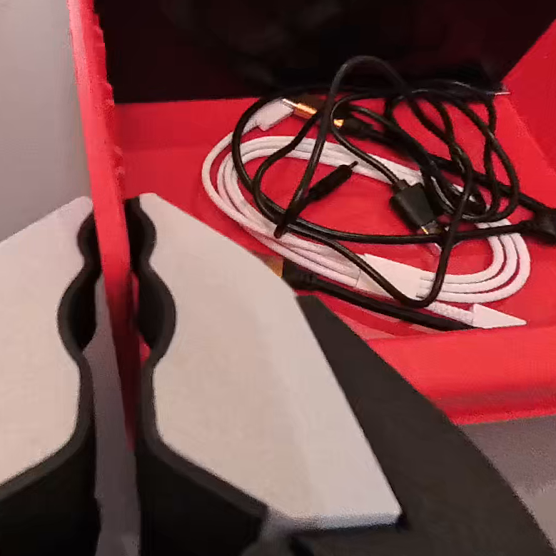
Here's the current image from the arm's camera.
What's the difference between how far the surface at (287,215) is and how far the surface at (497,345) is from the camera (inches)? 1.9in
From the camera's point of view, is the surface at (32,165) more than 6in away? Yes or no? yes
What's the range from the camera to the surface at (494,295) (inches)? 9.0in
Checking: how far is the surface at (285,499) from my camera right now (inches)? 2.7in
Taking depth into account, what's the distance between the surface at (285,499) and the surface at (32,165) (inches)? 7.7in
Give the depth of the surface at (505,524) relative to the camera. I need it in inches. 2.9in
